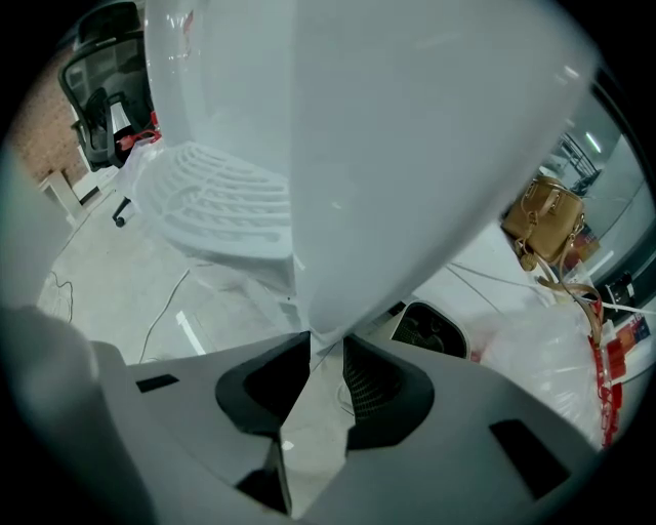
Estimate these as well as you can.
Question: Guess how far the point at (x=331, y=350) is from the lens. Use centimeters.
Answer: Approx. 41.6 cm

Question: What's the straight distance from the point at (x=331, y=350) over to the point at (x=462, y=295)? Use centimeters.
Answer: Approx. 37.0 cm

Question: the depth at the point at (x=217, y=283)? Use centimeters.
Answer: Approx. 43.9 cm

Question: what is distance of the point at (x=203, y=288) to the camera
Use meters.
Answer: Approx. 0.454 m

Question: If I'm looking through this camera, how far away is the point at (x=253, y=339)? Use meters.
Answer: Approx. 0.393 m

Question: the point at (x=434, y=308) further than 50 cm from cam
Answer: No

